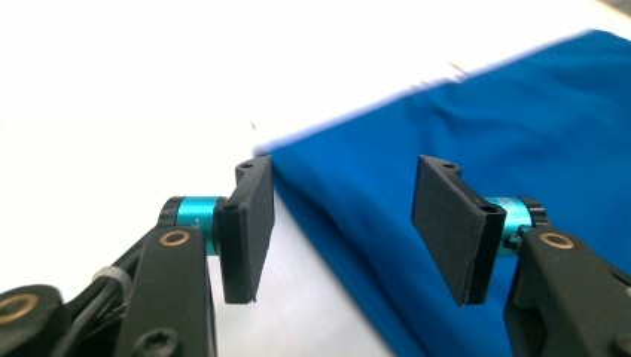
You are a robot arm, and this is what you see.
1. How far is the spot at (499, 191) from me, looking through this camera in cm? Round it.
20 cm
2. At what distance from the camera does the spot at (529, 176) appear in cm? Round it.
21 cm
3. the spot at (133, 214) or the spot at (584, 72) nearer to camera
the spot at (133, 214)
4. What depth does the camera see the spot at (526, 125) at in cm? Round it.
24 cm
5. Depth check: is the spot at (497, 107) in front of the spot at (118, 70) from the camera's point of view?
no
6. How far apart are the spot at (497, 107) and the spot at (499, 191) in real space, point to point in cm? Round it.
8 cm
